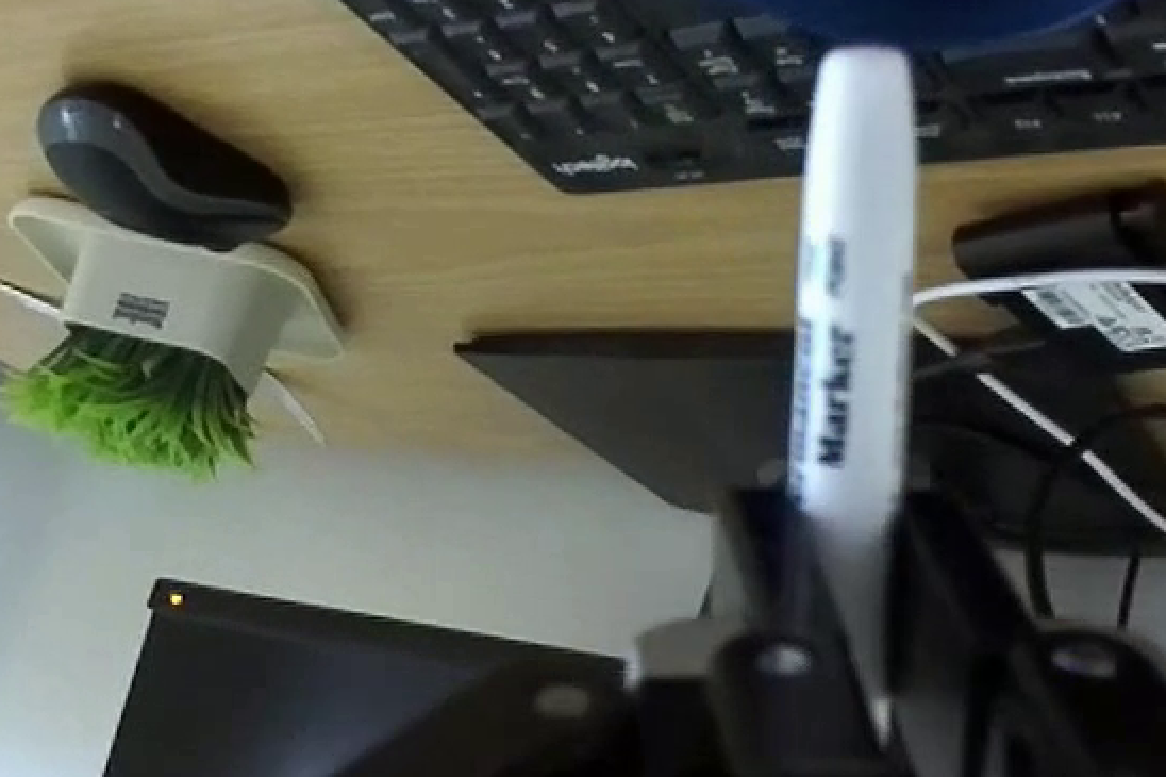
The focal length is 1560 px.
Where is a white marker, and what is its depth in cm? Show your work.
Position in the image: (856, 273)
Edges: (795, 378), (910, 384)
Span in the image = sqrt((910 - 795)^2 + (384 - 378)^2) = 115 px
Physical span ≈ 1.2 cm
Depth = focal length * physical span / span in the image = 1560 * 1.2 / 115 = 16.3 cm
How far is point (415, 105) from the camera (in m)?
0.514
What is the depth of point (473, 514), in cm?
96.3
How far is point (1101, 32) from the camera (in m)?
0.351
